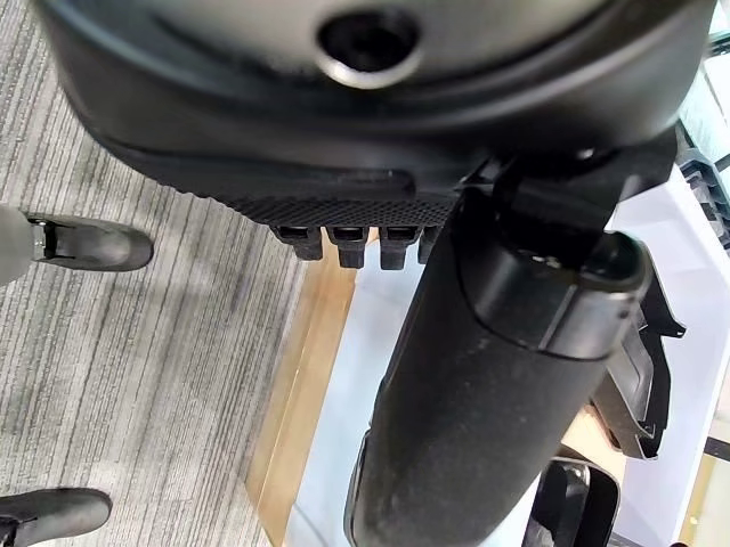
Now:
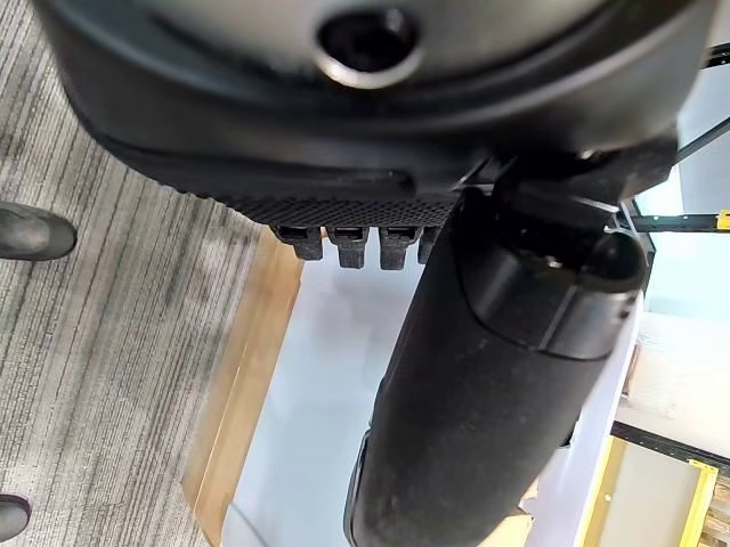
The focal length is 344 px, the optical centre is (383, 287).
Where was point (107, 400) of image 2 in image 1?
[180, 401]
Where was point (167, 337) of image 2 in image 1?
[232, 342]
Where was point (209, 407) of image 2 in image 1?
[270, 409]
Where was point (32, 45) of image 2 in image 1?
hidden
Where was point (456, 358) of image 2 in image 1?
on the gripper
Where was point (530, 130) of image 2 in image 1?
on the gripper
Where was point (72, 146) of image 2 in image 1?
hidden
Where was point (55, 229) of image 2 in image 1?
[135, 242]
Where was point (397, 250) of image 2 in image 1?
on the gripper
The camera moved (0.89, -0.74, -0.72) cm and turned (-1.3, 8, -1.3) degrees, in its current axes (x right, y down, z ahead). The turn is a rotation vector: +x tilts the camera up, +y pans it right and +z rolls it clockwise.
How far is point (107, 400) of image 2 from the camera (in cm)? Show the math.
Same point in image 1: (180, 401)
Lens distortion: small
With the camera's turn undone = (180, 401) rotated by (1.3, -8, 1.3) degrees = (108, 398)
Disparity in y = 398 - 400 = -2 px, too small to triangulate
Depth by eye: about 48.2 cm
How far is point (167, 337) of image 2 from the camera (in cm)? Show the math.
Same point in image 1: (232, 342)
Lens distortion: small
With the camera's turn undone = (232, 342) rotated by (1.3, -8, 1.3) degrees = (170, 334)
Disparity in x = 170 - 167 = 3 px, too small to triangulate
Depth by eye: about 51.2 cm
